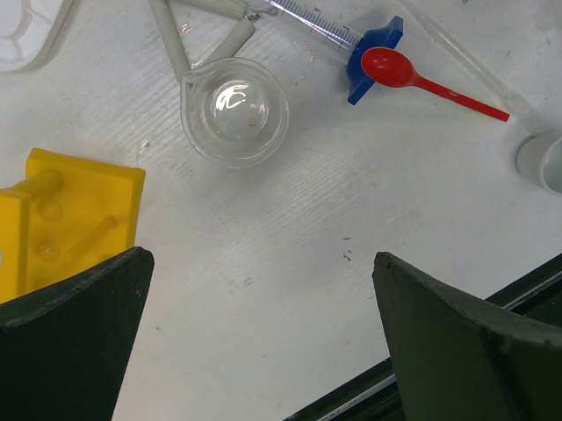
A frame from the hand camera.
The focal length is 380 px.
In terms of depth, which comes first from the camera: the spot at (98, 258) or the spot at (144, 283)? spot at (144, 283)
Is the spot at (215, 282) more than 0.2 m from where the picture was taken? Yes
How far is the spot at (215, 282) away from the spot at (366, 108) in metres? 0.179
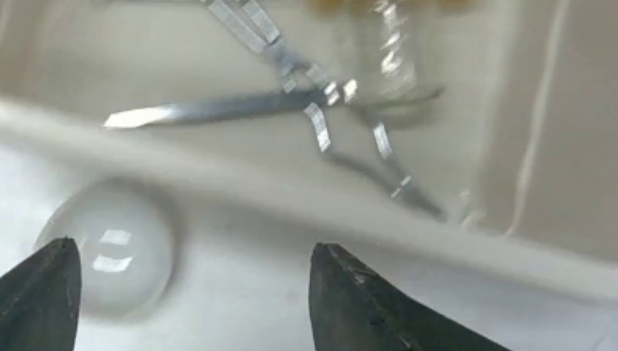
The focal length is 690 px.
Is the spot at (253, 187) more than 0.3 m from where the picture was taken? No
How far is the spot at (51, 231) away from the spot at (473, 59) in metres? 0.237
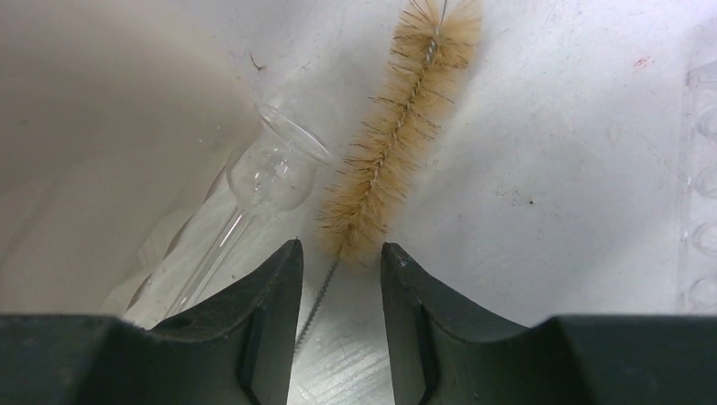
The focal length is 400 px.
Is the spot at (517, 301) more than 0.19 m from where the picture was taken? No
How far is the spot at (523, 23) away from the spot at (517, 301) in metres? 0.099
